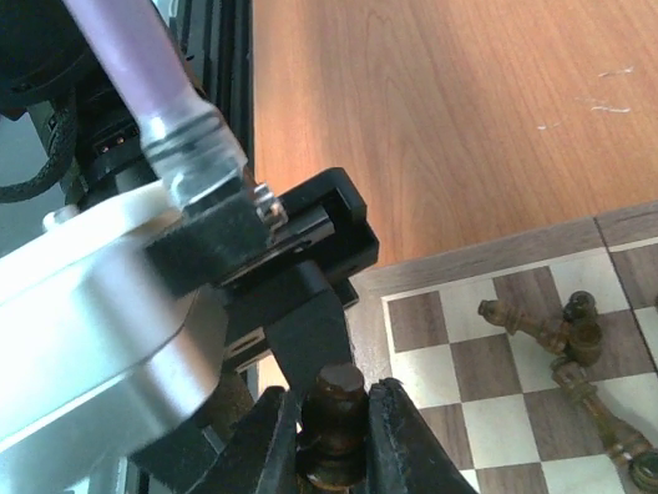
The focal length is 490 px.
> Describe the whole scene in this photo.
A robot gripper with black fingers holds a dark brown piece near the bottom of the view. To the right, a few brown chess pieces sit or lie on a checkered board, which rests on a wooden surface. Metallic, white and black robot parts fill much of the left side.
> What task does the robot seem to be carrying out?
The robot seems to be picking up or placing chess pieces.
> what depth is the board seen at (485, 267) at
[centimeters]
27.1cm
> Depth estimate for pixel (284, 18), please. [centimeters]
47.1cm
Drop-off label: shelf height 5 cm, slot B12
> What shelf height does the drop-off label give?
The label gives a shelf height of 5 cm.
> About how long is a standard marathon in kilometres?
About 42 kilometres
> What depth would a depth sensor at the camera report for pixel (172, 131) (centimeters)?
7.1cm
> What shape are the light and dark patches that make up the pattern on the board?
They are squares.
